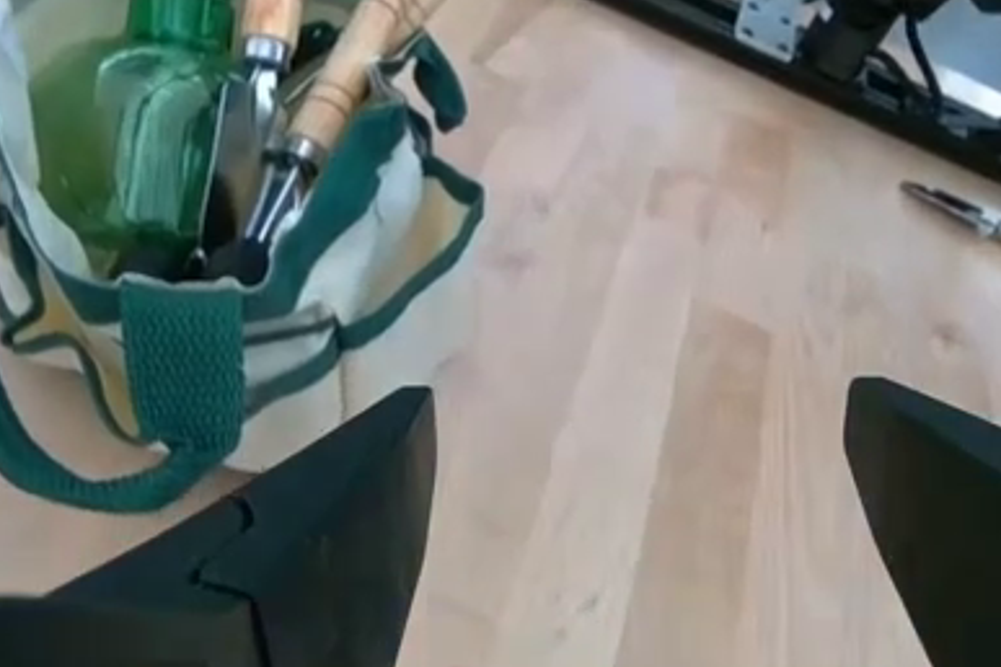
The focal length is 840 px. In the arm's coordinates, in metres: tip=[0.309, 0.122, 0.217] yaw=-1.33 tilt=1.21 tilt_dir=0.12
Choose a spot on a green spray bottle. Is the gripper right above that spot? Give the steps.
Green spray bottle: at (179, 76)
Where the gripper would land: below the image
Offset right in the image: about -0.114 m
Offset up in the image: about 0.172 m
Image right, in the arm's axes = (cos(yaw), sin(yaw)) = (cos(-1.33), sin(-1.33)) = (0.238, -0.971)
Image up, in the arm's axes = (-sin(yaw), cos(yaw)) = (0.971, 0.238)
Move = offset right * image right + offset up * image up = -0.114 * (0.238, -0.971) + 0.172 * (0.971, 0.238) = (0.140, 0.152) m
Target = tip + move = (0.309, 0.122) + (0.140, 0.152) = (0.449, 0.274) m
Distance to move = sqrt(0.140^2 + 0.152^2) = 0.207 m
Lined up (within 0.02 m)? 0.207 >= 0.02, so no
